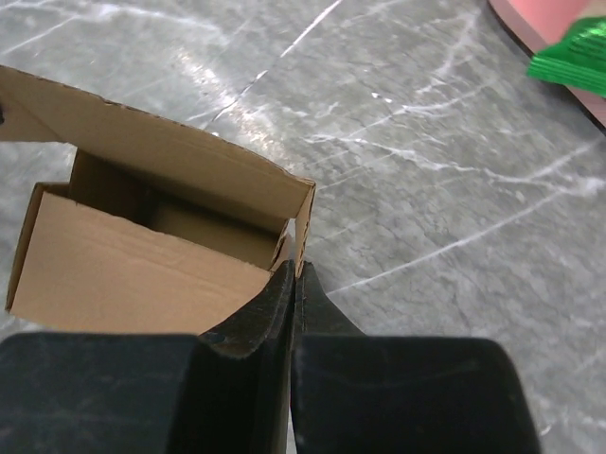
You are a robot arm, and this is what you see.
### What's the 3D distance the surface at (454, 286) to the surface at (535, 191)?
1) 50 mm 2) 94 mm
2

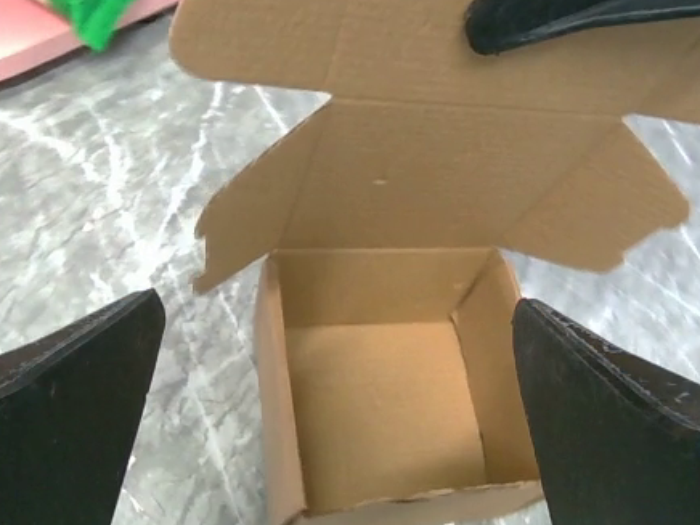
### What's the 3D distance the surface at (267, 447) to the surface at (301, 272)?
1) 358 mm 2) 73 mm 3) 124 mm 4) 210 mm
2

